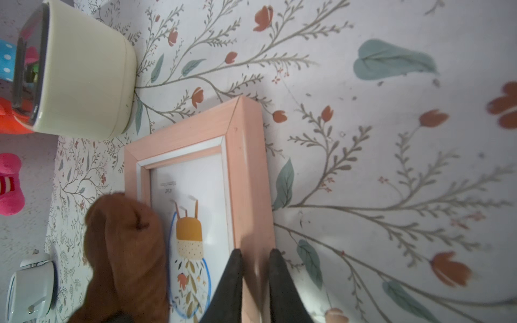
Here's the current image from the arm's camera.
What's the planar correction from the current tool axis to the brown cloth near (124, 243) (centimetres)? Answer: Go 9.6 centimetres to the left and 2.2 centimetres down.
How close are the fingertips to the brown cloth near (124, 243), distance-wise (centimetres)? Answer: About 10.2 centimetres straight-line.
